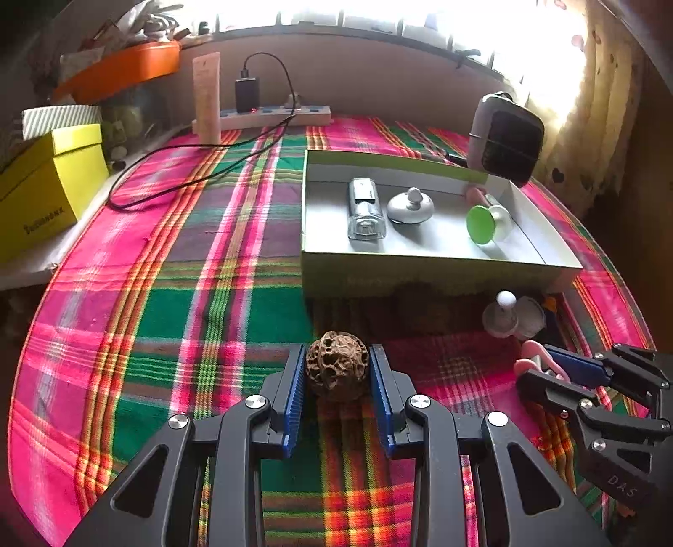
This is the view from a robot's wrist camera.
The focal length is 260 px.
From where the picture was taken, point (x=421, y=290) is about 13.9 centimeters away.
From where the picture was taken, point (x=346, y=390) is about 10.2 centimeters away.
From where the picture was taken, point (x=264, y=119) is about 36.6 centimeters away.
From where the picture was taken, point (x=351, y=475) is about 9.2 centimeters away.
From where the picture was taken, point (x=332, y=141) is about 33.1 centimeters away.
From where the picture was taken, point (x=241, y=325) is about 13.7 centimeters away.
